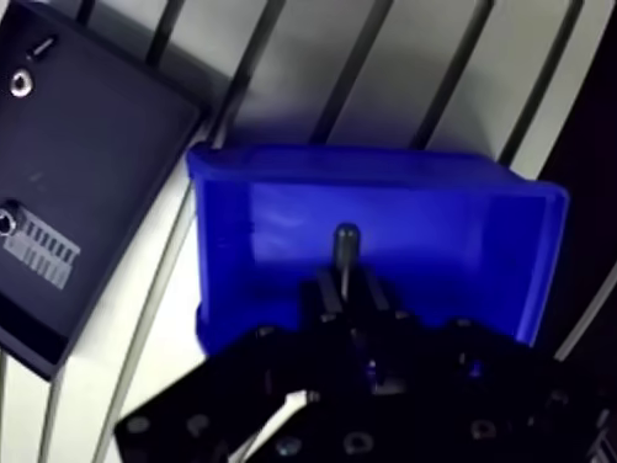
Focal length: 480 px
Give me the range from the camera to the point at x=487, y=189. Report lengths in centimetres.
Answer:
17.8 centimetres
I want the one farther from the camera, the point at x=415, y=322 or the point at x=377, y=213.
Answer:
The point at x=377, y=213
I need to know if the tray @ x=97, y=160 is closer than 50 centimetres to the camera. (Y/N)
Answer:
Y
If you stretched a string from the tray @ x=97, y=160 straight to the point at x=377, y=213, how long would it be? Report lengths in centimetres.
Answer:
16.0 centimetres
